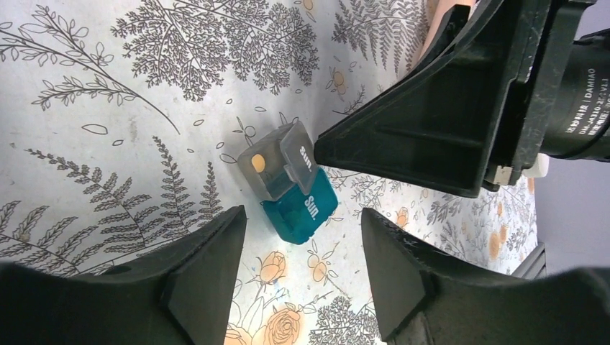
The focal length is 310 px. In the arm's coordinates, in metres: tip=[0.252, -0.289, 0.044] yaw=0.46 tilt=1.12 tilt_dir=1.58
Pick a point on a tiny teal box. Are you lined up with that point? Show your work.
Tiny teal box: at (302, 208)
Going straight down, the gripper lands at: (286, 213)
Gap right in the picture ~ 0.010 m
Gap up in the picture ~ 0.002 m
Picture right, in the arm's axes = (cos(yaw), sin(yaw)) = (cos(0.46), sin(0.46)) = (0.896, 0.444)
Picture up, in the arm's axes = (-sin(yaw), cos(yaw)) = (-0.444, 0.896)
Move = gap right * picture right + gap up * picture up = 0.010 * (0.896, 0.444) + 0.002 * (-0.444, 0.896) = (0.008, 0.006) m
New position = tip + move = (0.252, -0.289) + (0.008, 0.006) = (0.260, -0.283) m
Length of the move = sqrt(0.008**2 + 0.006**2) = 0.010 m
Lined up (within 0.02 m)? 0.010 < 0.02, so yes
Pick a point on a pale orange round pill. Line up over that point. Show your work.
Pale orange round pill: at (258, 163)
Going straight down, the gripper lands at: (286, 213)
Gap right in the picture ~ -0.016 m
Gap up in the picture ~ 0.025 m
Picture right, in the arm's axes = (cos(yaw), sin(yaw)) = (cos(0.46), sin(0.46)) = (0.896, 0.444)
Picture up, in the arm's axes = (-sin(yaw), cos(yaw)) = (-0.444, 0.896)
Move = gap right * picture right + gap up * picture up = -0.016 * (0.896, 0.444) + 0.025 * (-0.444, 0.896) = (-0.025, 0.015) m
New position = tip + move = (0.252, -0.289) + (-0.025, 0.015) = (0.227, -0.274) m
Length of the move = sqrt((-0.025)**2 + 0.015**2) = 0.029 m
Lined up before moving (within 0.02 m)? 0.029 >= 0.02, so no
